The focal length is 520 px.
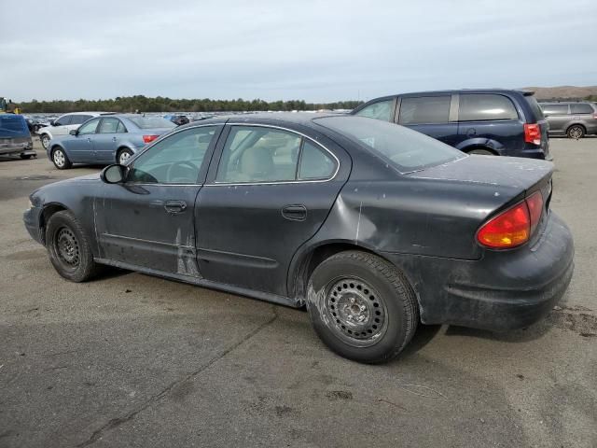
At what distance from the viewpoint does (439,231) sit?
9.74ft

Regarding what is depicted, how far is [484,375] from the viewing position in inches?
125

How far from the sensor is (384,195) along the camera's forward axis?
10.4ft

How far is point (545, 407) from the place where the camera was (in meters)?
2.83

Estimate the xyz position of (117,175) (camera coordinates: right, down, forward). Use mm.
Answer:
(-1553, -419, 4477)

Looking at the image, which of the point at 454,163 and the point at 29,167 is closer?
the point at 454,163

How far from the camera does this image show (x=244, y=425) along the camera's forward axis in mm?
2742

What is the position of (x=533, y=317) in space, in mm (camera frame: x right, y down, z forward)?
(1327, 530, 2957)

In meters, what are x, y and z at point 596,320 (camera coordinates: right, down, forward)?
(2.20, 0.71, 3.86)

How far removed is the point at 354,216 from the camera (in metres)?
3.24

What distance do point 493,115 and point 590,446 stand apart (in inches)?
282

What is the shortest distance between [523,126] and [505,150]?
1.55 feet

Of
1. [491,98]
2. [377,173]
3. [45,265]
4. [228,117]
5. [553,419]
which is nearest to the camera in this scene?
[553,419]

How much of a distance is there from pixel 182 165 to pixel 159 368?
163 cm

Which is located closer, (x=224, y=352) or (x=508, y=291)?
(x=508, y=291)

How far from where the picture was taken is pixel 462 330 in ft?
12.4

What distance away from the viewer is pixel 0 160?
18781 millimetres

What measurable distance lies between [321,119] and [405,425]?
2211 mm

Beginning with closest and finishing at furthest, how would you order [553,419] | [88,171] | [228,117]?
[553,419] → [228,117] → [88,171]

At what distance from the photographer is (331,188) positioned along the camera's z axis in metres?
3.37

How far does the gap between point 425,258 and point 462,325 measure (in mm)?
453

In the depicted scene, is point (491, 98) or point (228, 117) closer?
point (228, 117)

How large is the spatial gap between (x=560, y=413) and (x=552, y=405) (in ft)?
0.27
